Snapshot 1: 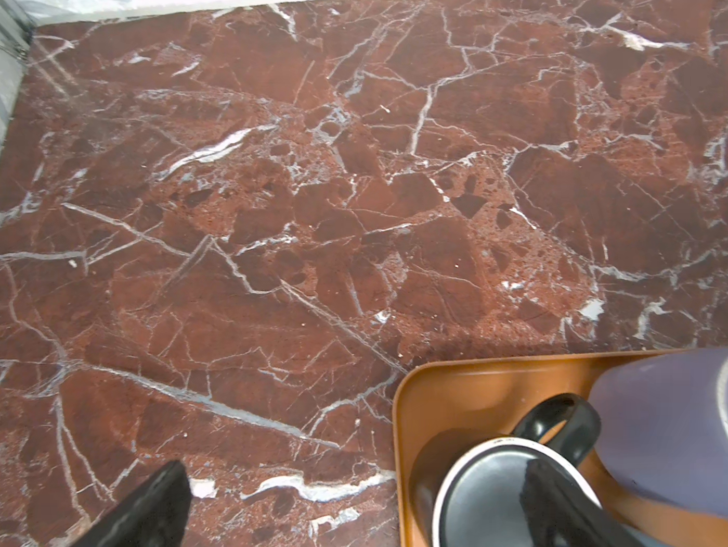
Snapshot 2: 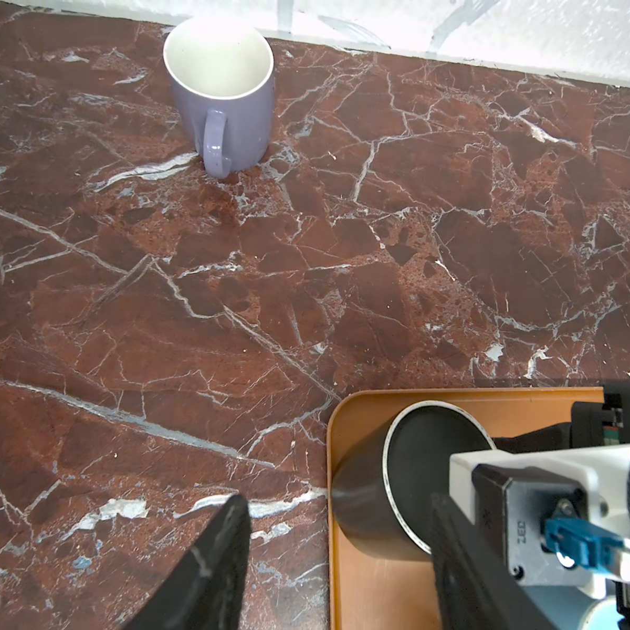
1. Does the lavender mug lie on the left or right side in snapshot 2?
left
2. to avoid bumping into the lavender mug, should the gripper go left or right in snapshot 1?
left
